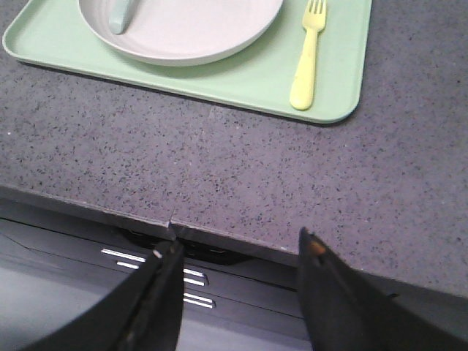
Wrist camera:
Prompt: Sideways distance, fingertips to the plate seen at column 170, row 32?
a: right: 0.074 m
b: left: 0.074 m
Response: b

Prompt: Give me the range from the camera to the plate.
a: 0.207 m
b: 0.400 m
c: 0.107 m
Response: b

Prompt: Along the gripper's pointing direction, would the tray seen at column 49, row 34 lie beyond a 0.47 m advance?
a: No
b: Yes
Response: a

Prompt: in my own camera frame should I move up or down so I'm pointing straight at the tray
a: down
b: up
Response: b

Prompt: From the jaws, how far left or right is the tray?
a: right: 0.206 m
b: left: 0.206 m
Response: b

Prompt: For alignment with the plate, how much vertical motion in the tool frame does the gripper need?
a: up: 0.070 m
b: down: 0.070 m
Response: a

